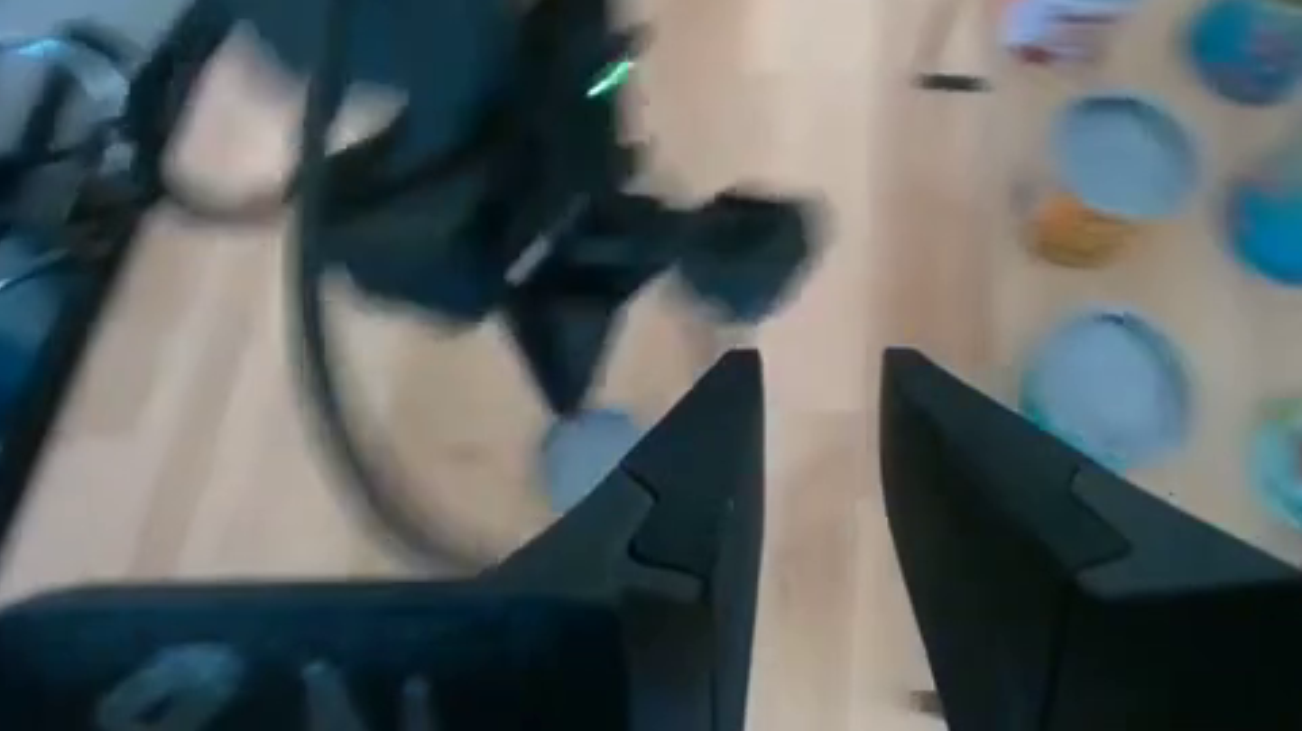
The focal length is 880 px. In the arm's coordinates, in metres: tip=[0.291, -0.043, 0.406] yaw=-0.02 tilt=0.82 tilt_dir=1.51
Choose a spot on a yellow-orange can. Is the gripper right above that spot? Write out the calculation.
Yellow-orange can: pixel (1124, 152)
Where the gripper would land: (719, 610)
Error right in the picture ≈ 0.171 m
Error up in the picture ≈ 0.174 m
Picture right, in the arm's axes = (cos(yaw), sin(yaw)) = (cos(-0.02), sin(-0.02)) = (1.000, -0.020)
Picture up, in the arm's axes = (-sin(yaw), cos(yaw)) = (0.020, 1.000)
Move = error right * picture right + error up * picture up = 0.171 * (1.000, -0.020) + 0.174 * (0.020, 1.000) = (0.174, 0.171) m
New position = tip + move = (0.291, -0.043) + (0.174, 0.171) = (0.465, 0.128) m
Distance to move = sqrt(0.174^2 + 0.171^2) = 0.244 m
Lined up (within 0.02 m)? 0.244 >= 0.02, so no
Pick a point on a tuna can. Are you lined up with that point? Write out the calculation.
Tuna can: pixel (1105, 377)
Where the gripper would land: (719, 610)
Error right in the picture ≈ 0.156 m
Error up in the picture ≈ 0.080 m
Picture right, in the arm's axes = (cos(yaw), sin(yaw)) = (cos(-0.02), sin(-0.02)) = (1.000, -0.020)
Picture up, in the arm's axes = (-sin(yaw), cos(yaw)) = (0.020, 1.000)
Move = error right * picture right + error up * picture up = 0.156 * (1.000, -0.020) + 0.080 * (0.020, 1.000) = (0.158, 0.077) m
New position = tip + move = (0.291, -0.043) + (0.158, 0.077) = (0.449, 0.034) m
Distance to move = sqrt(0.158^2 + 0.077^2) = 0.176 m
Lined up (within 0.02 m)? 0.176 >= 0.02, so no
